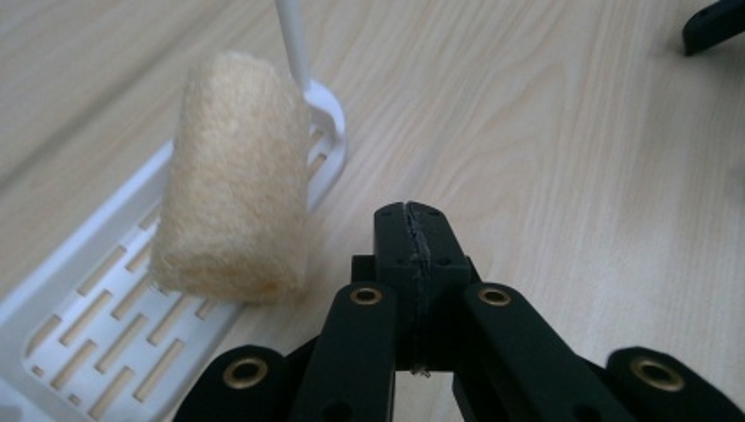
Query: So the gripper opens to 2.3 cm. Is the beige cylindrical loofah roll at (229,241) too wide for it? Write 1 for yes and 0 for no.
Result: 1
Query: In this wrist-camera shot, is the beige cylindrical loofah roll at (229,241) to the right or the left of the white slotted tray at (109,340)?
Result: right
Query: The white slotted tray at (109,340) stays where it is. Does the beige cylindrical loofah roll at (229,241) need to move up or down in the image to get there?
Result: down
